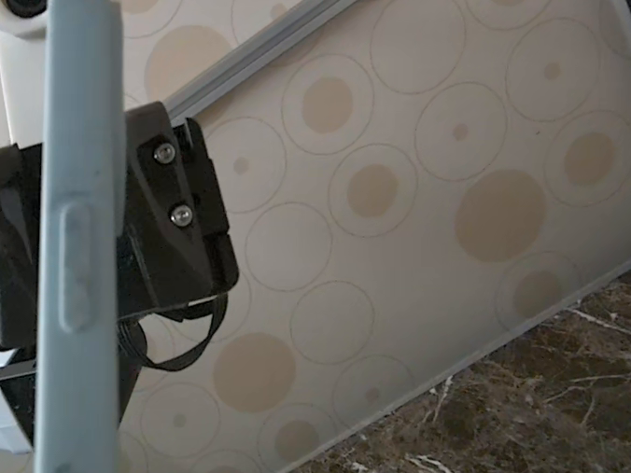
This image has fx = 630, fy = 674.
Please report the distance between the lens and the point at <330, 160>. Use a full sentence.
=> Seen from the camera, the point at <330, 160> lies at a depth of 77.9 centimetres.
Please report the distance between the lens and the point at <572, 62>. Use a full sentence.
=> Seen from the camera, the point at <572, 62> lies at a depth of 84.7 centimetres.
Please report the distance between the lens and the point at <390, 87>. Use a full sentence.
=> Seen from the camera, the point at <390, 87> lies at a depth of 78.1 centimetres.
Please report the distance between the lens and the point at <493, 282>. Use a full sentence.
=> Seen from the camera, the point at <493, 282> lies at a depth of 88.9 centimetres.
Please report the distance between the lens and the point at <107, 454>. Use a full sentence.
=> Seen from the camera, the point at <107, 454> lies at a depth of 7.7 centimetres.
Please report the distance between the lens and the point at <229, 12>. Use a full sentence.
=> Seen from the camera, the point at <229, 12> lies at a depth of 69.6 centimetres.
